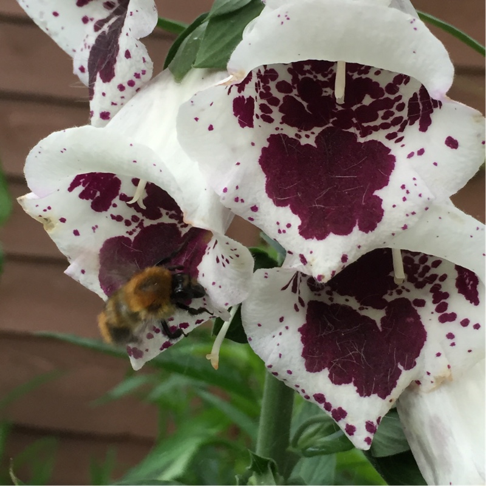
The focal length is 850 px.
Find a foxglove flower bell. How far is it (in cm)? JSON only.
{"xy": [146, 223], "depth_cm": 10.2}
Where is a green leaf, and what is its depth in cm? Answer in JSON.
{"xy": [178, 449], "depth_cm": 18.9}
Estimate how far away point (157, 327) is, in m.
0.109
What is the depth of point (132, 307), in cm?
11.1
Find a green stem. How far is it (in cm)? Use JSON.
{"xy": [275, 421], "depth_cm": 12.0}
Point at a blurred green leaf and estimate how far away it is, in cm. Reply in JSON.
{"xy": [171, 362], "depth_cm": 16.1}
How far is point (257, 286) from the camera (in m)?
0.095
